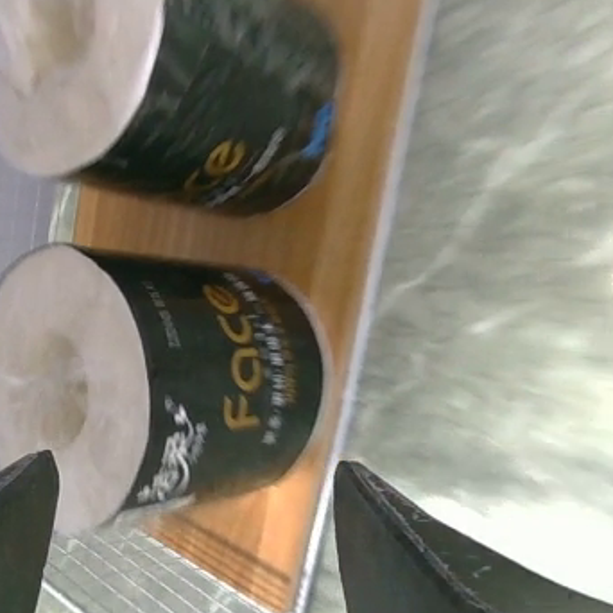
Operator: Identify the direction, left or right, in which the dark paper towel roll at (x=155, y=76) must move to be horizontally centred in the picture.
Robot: right
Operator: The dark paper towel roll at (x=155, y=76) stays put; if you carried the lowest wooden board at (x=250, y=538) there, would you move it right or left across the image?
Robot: left
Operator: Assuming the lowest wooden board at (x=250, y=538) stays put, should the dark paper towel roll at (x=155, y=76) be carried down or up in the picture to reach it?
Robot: down
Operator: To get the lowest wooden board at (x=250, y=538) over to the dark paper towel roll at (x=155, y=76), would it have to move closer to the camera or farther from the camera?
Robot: closer
